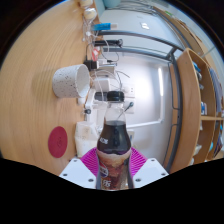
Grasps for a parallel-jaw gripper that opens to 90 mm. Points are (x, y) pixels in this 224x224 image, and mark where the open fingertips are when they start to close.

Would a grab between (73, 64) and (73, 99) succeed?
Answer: Yes

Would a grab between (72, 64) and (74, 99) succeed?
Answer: Yes

